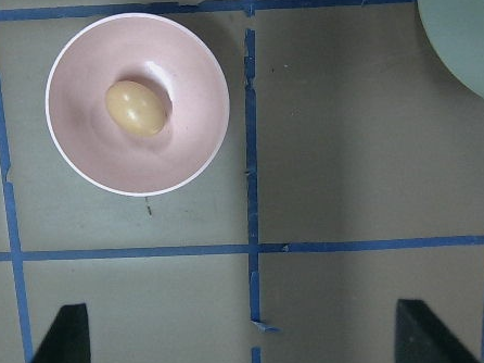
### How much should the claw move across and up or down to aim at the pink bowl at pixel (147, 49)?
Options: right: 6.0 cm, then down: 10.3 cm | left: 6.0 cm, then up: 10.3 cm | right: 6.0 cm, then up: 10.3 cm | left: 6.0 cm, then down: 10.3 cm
left: 6.0 cm, then up: 10.3 cm

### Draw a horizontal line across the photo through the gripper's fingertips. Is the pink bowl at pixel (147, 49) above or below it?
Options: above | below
above

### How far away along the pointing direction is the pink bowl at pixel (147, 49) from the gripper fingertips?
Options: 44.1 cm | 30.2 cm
30.2 cm

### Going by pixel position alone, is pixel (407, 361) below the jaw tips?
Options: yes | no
yes

